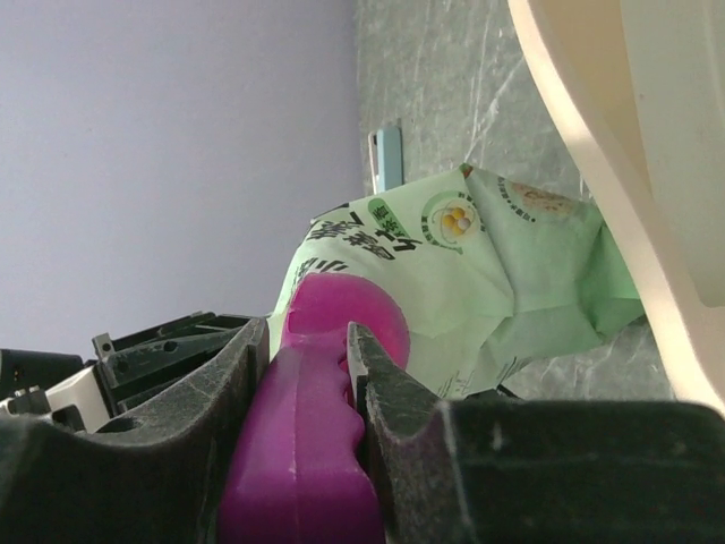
The camera depth at point [14, 278] is 28.1 inches.
The distance separating point [107, 129] and point [389, 521] is roughly 31.1 inches.
Measured point to point, point [645, 54] and point [14, 278] are 32.6 inches apart.
From the lens, point [107, 129] is about 28.0 inches away.
Point [451, 64] is at a depth of 19.7 inches.
The range from the camera to point [645, 54] is 8.3 inches.
